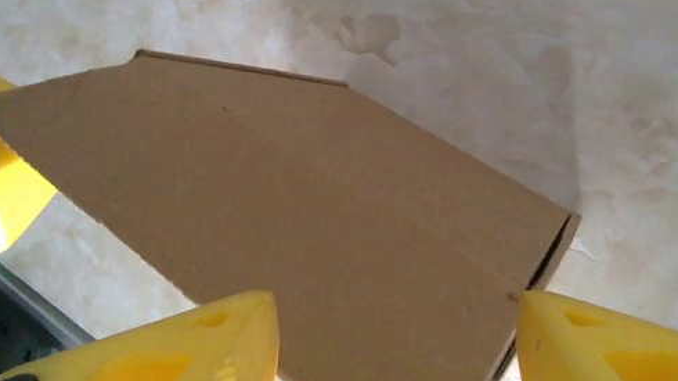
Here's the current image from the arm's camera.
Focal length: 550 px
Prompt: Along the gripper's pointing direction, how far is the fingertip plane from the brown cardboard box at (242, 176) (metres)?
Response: 0.056

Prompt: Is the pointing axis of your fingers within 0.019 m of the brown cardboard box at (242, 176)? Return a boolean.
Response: false

